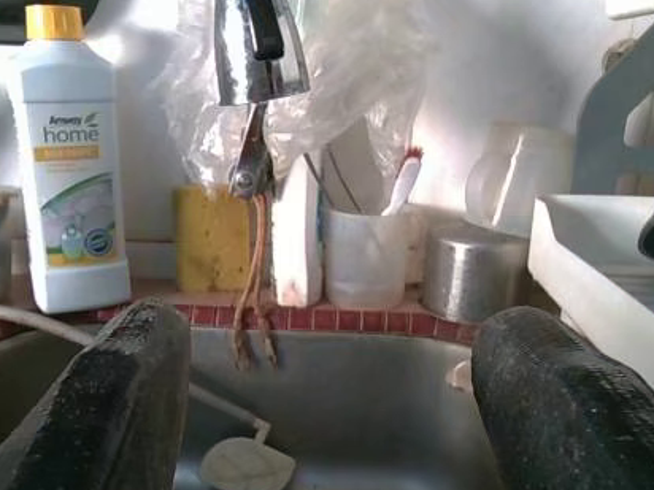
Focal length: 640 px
teleop here, will the white bottle at (64, 83) fit between the pads at 1 in open? Answer yes or no.
no
Along its longest axis, how long is the white bottle at (64, 83)?
9 in
